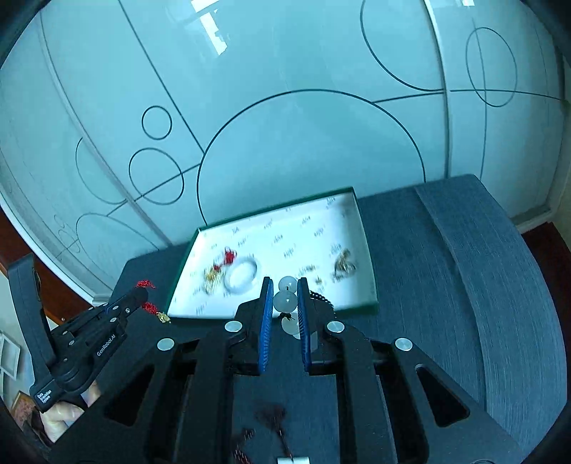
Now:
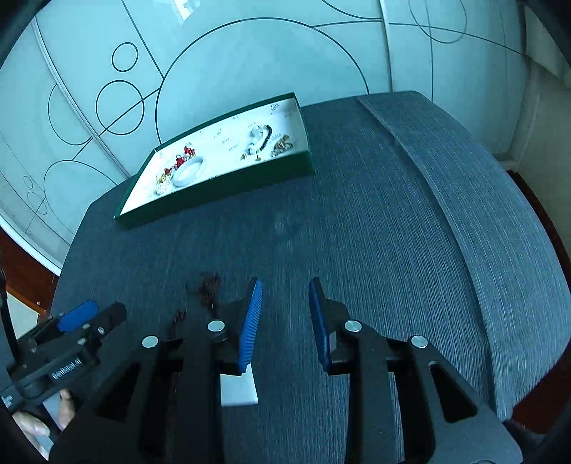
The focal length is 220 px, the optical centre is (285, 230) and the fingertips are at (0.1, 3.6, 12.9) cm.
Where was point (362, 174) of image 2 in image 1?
[419, 307]
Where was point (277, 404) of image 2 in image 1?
out of view
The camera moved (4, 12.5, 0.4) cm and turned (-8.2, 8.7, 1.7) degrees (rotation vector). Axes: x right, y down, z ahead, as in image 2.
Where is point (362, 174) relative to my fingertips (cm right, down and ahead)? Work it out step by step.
Same point in image 1: (419, 307)
Lens distortion: too large to triangulate
Depth by eye ≈ 23.4 cm
Right of the camera ≈ 8.8 cm
Down from the camera ≈ -6.4 cm
From the fingertips = (right, down, depth) - fingertips = (8.8, -6.4, 23.4) - (0.1, 3.6, 12.9) = (8.7, -10.0, 10.5) cm
Between the fingers? no
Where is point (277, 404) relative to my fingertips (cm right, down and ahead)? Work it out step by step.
Same point in image 1: out of view, so can't triangulate
Depth by eye ≈ 12.6 cm
Right of the camera ≈ -0.6 cm
Down from the camera ≈ 13.0 cm
From the fingertips = (right, down, depth) - fingertips = (-0.6, 13.0, 12.6) - (0.1, 3.6, 12.9) = (-0.7, 9.4, -0.3) cm
Between the fingers? no
